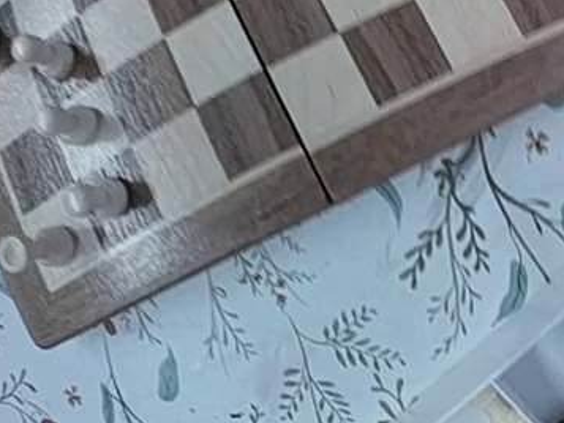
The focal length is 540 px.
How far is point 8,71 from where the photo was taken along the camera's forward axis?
21.1cm

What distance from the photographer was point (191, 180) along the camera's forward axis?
0.196 metres

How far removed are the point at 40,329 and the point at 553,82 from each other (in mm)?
226

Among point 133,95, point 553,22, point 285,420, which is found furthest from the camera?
point 285,420

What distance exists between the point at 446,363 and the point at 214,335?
9.8cm

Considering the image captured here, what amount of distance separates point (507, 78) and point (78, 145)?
0.535 feet

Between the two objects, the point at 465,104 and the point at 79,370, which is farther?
the point at 79,370

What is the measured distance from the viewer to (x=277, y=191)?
189mm

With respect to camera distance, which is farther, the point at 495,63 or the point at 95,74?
the point at 95,74

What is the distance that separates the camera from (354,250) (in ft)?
0.693

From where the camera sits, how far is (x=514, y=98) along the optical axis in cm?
17.3

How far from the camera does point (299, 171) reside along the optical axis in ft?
0.615

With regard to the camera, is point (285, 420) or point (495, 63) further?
point (285, 420)

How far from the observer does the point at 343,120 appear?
0.184 m

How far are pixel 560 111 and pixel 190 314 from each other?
0.575 ft

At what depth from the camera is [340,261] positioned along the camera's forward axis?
21.3cm

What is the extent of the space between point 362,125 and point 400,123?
0.52 inches

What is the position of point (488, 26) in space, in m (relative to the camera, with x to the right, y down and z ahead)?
(0.071, -0.066, 0.173)

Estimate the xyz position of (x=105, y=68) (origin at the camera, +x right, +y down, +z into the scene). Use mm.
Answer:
(-71, -56, 201)

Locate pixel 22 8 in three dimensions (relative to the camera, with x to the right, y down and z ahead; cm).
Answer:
(-11.6, -8.7, 20.8)

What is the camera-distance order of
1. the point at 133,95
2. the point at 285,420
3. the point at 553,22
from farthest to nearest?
the point at 285,420, the point at 133,95, the point at 553,22

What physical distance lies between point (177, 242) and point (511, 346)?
5.00 inches

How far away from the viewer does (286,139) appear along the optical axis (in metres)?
0.188
